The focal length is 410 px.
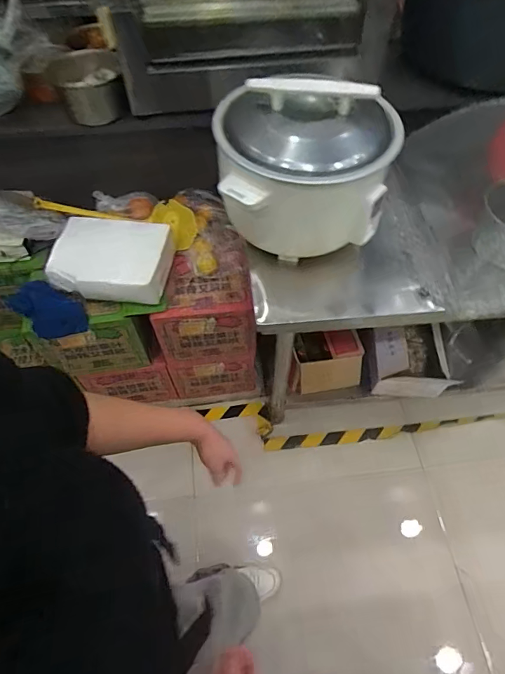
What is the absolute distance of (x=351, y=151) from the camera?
72.2 centimetres

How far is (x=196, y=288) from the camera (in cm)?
106.7

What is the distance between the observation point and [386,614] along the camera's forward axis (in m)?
1.130

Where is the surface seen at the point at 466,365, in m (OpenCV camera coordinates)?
(0.732, 0.096, 1.415)

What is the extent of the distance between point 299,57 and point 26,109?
2.039 feet

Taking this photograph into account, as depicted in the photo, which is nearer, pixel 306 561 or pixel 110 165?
pixel 110 165

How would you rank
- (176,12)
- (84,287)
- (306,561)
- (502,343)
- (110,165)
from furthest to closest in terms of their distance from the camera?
(502,343) > (306,561) > (110,165) > (84,287) > (176,12)

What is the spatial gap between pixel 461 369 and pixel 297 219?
0.952m

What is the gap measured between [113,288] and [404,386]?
876 mm

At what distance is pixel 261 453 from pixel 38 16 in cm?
174.1

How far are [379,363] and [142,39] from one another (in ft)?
3.387

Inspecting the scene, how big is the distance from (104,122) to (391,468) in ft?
4.179

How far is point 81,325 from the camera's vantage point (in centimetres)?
100.3

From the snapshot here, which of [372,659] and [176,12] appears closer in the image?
[176,12]

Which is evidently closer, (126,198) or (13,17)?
(13,17)

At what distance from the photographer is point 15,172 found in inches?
41.52

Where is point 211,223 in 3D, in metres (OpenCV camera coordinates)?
(-0.113, -0.311, 1.129)

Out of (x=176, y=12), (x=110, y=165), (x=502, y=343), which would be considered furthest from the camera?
(x=502, y=343)

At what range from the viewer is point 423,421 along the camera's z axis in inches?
56.12

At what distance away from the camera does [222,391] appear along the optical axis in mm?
1402

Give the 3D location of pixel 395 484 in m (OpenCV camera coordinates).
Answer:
(0.467, 0.481, 1.346)

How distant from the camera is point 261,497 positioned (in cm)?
134.7

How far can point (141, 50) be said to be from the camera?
92.1 cm
